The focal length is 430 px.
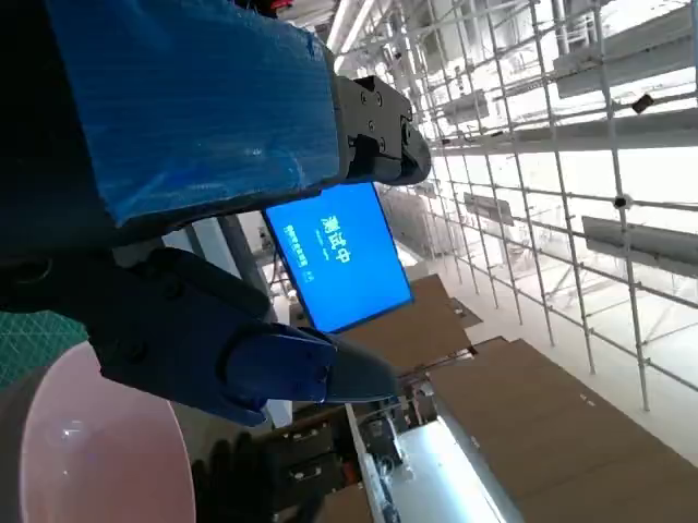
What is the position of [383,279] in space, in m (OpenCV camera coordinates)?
(0.119, 0.051, 1.435)

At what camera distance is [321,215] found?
52.47 inches

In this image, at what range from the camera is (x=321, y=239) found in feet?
4.445

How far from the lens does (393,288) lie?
1450mm

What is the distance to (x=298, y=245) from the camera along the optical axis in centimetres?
134.9

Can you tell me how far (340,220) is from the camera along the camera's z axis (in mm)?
1348

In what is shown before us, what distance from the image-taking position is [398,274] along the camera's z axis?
1.440 m

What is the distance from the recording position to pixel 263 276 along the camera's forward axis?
55.65 inches

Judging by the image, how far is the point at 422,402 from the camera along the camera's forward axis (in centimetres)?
358.3

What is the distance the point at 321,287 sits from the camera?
1.402 metres
